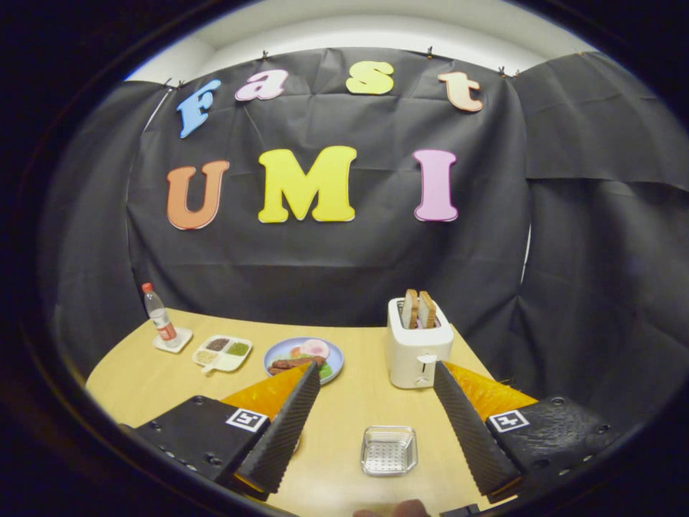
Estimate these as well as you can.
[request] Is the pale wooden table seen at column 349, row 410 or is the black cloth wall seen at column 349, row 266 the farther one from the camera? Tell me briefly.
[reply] The black cloth wall is further.
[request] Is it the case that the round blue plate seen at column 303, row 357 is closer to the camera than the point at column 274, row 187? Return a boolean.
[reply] True
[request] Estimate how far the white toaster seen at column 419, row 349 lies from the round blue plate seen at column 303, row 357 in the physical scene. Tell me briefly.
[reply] That's roughly 12.0 inches.
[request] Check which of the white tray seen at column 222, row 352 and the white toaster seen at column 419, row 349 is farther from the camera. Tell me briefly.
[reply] The more distant is the white tray.
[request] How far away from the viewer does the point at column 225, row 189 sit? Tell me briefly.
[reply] Its depth is about 30.7 inches.
